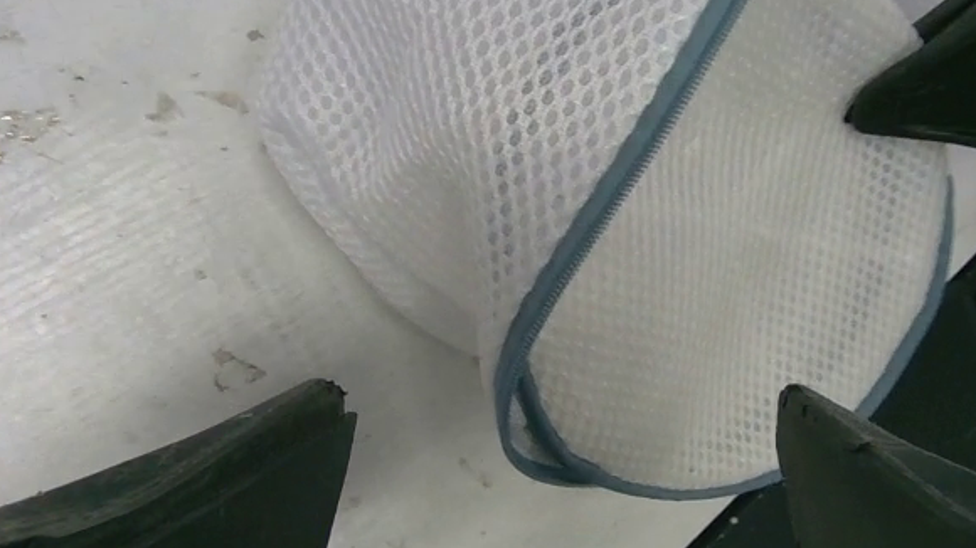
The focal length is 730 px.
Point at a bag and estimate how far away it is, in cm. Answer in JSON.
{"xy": [564, 71], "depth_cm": 15.4}
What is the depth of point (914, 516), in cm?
8.6
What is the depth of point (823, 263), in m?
0.227
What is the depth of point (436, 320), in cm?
21.5
